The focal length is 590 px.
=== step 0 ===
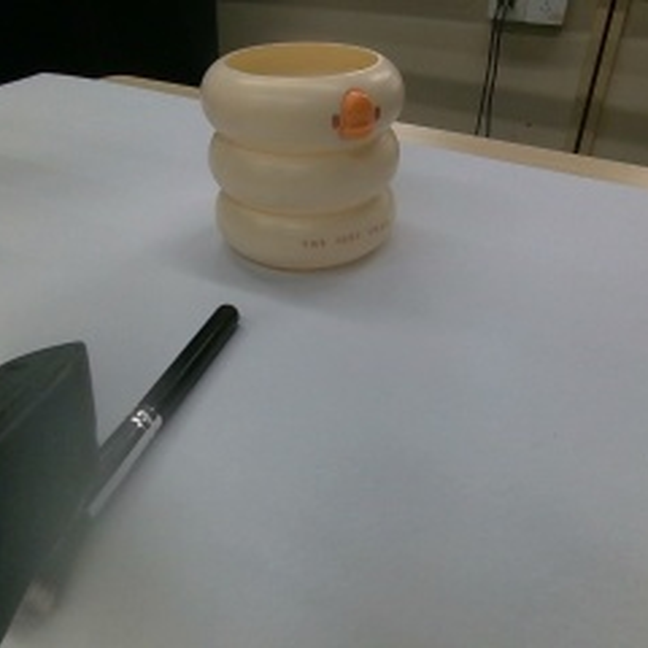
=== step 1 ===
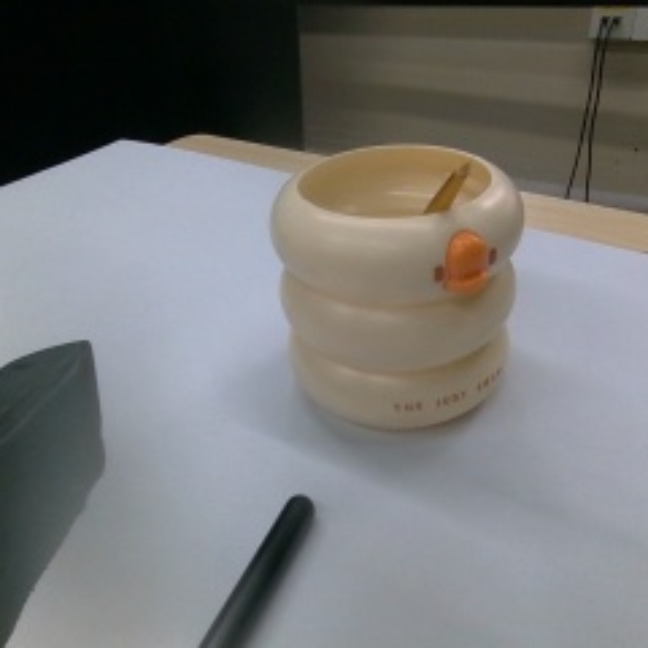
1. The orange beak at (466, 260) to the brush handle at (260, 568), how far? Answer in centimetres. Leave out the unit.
12.6
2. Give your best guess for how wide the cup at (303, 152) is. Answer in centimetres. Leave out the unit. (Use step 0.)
9.7
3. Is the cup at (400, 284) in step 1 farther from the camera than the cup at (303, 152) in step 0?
No
